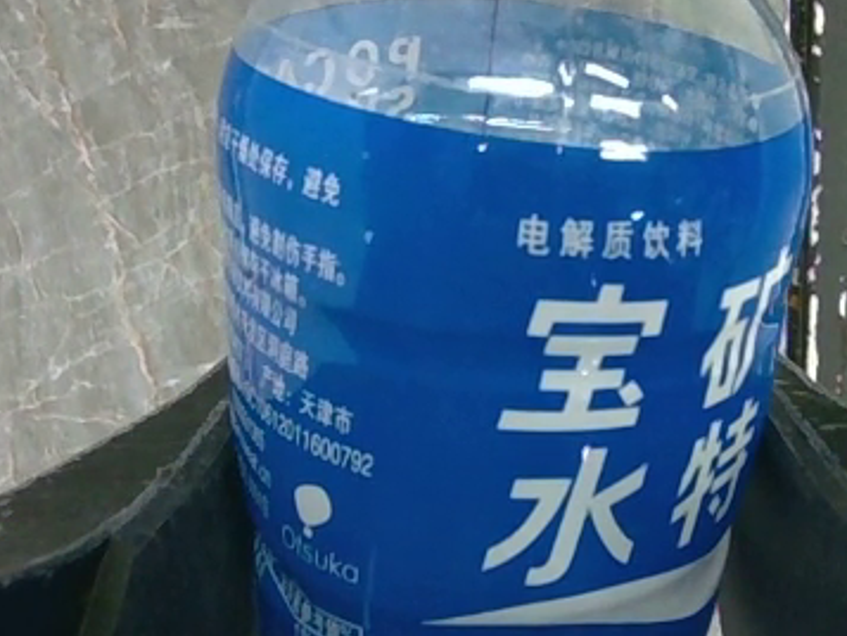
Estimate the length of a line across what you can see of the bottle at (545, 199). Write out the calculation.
Real size ≈ 5.0 cm
Edge pixels: (221, 199), (807, 199)
Size in pixels = 807 - 221 = 586 px
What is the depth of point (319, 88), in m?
0.079
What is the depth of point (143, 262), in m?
0.328
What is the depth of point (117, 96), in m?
0.325
